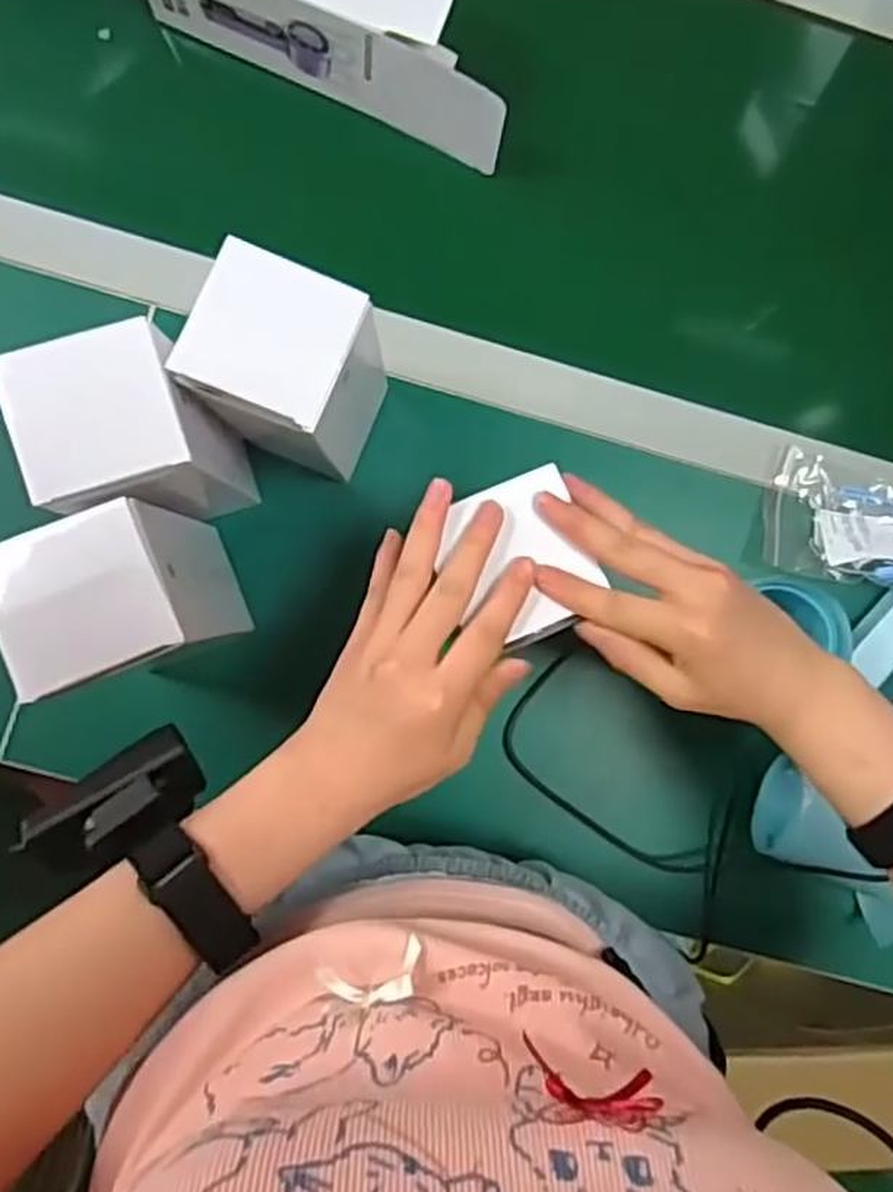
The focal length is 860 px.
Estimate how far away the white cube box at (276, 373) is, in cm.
46.9
